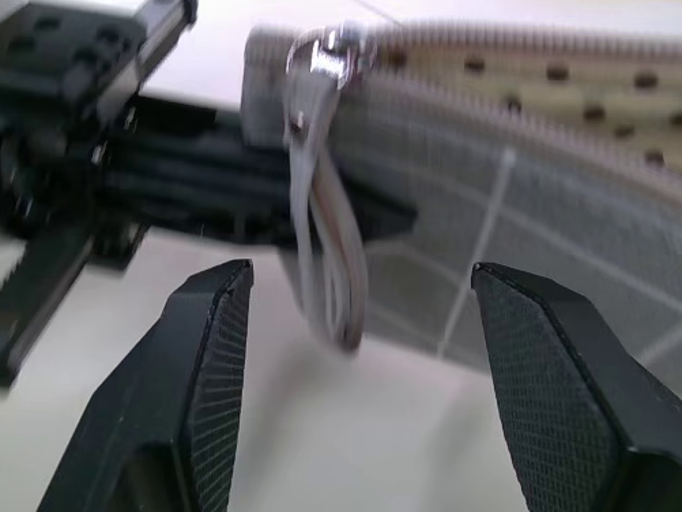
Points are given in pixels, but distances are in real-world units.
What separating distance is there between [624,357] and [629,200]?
48 millimetres

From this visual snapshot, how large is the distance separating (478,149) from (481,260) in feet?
0.101

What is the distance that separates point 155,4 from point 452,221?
10.2 centimetres

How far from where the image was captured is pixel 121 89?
12.0cm

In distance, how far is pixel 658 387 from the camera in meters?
0.066

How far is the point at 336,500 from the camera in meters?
0.159

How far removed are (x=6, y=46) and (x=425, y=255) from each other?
0.340 ft

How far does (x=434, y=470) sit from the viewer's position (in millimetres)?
165

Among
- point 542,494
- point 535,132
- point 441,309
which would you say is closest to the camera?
point 542,494

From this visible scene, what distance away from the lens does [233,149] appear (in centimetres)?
12.3

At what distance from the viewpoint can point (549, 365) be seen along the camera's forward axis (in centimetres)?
7.3

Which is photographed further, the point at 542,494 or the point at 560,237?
the point at 560,237

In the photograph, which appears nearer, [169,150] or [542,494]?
[542,494]

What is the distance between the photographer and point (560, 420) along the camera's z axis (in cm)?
6.9

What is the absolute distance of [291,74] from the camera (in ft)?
0.337

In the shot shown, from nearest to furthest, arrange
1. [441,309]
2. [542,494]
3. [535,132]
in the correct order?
[542,494]
[535,132]
[441,309]

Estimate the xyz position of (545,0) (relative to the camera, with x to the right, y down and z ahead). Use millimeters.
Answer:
(142, -178, 372)

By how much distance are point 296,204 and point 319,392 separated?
0.270 ft

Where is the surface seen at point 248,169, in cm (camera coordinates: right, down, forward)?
(-2.1, -2.0, 12.2)

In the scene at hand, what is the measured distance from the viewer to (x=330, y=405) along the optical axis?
0.173 metres

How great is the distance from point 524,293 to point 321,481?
0.104 m

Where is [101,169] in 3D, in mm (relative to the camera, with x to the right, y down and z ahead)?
(-54, -20, 117)
